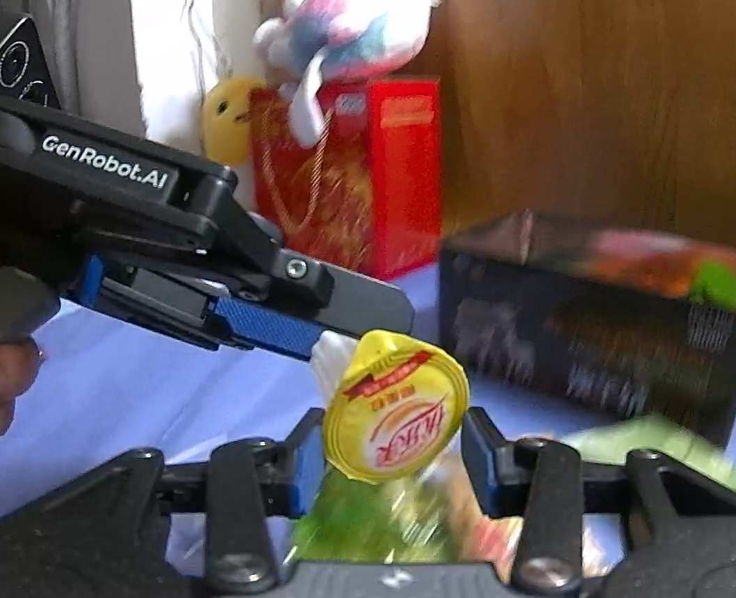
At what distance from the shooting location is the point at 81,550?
0.179ft

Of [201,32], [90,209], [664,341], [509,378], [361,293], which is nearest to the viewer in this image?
[90,209]

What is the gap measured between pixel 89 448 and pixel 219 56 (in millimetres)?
693

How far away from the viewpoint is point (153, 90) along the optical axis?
71.3cm

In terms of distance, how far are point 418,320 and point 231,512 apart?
12.98 inches

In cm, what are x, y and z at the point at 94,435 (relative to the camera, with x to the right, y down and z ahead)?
(-17.2, 8.6, 28.3)

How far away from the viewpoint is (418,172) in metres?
0.479

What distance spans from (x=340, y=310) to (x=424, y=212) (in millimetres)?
373

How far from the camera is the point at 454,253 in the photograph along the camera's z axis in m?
0.306

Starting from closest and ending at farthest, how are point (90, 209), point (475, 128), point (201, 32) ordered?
point (90, 209)
point (475, 128)
point (201, 32)

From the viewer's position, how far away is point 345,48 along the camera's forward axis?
1.344ft

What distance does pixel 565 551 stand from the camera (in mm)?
59

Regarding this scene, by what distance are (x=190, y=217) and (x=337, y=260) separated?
40.7cm

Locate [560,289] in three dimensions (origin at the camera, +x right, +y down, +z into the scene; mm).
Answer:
(102, -5, 260)

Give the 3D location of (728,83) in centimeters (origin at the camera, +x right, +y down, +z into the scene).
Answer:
(27.7, -16.7, 30.2)

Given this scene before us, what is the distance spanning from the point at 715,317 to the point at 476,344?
0.482 ft

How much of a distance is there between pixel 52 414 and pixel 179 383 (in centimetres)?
9.9

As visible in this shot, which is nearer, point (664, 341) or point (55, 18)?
point (664, 341)

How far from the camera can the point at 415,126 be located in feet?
1.513

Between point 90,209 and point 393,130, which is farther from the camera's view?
point 393,130

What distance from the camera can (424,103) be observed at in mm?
462

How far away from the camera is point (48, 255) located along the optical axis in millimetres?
122
